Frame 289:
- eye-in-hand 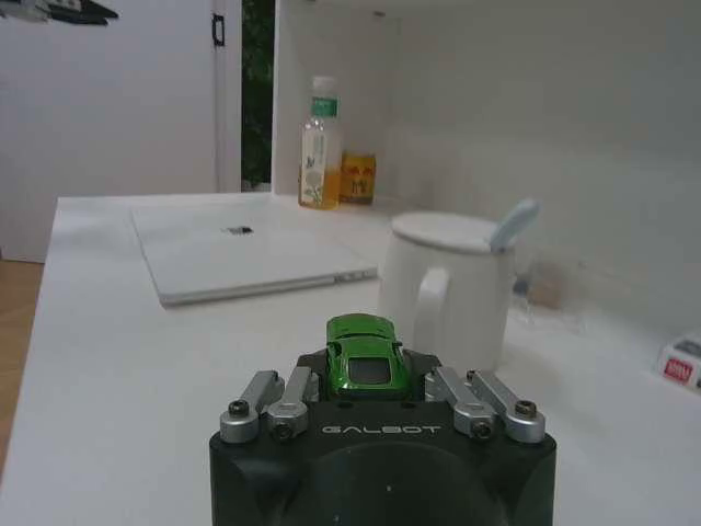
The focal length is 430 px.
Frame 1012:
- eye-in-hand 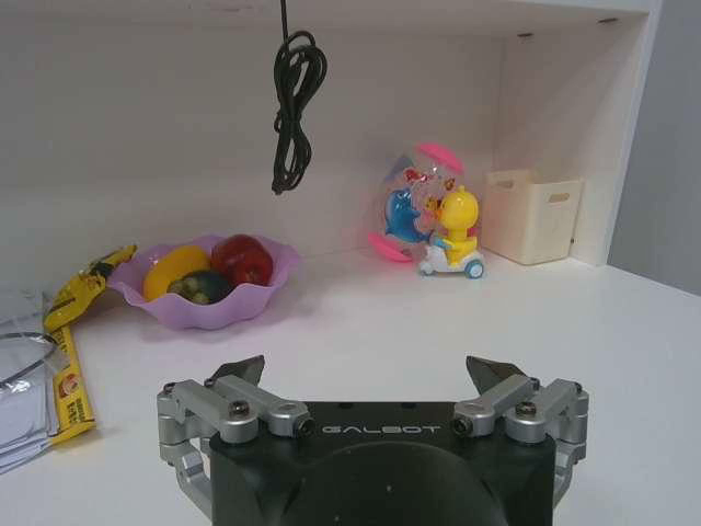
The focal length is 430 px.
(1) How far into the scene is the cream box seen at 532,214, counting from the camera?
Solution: Seen from the camera, the cream box seen at 532,214 lies at a depth of 60.9 cm.
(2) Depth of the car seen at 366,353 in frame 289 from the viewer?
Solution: The z-distance from the camera to the car seen at 366,353 in frame 289 is 18.6 cm.
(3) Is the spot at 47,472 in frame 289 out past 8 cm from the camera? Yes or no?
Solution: Yes.
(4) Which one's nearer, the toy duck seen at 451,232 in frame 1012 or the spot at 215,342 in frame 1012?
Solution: Of the toy duck seen at 451,232 in frame 1012 and the spot at 215,342 in frame 1012, the lower depth value goes to the spot at 215,342 in frame 1012.
